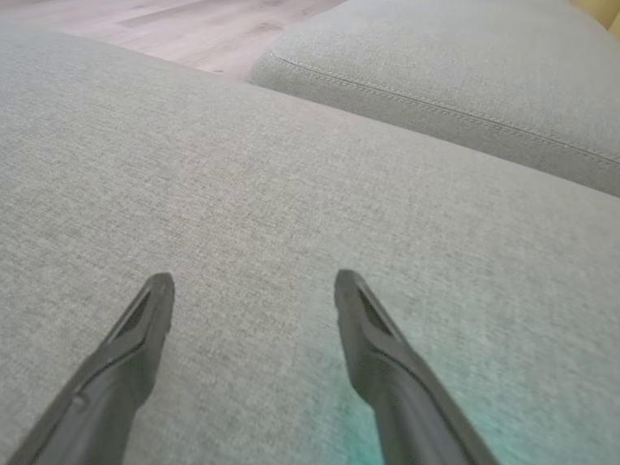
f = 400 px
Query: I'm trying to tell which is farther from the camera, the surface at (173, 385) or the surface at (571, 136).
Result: The surface at (571, 136).
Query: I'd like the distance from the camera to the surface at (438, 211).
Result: 18 cm.
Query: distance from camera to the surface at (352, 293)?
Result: 10 cm.
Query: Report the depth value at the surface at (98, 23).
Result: 149 cm.
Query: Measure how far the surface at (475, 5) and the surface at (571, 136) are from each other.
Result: 45 cm.
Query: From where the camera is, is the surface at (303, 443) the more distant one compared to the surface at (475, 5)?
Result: Nope.
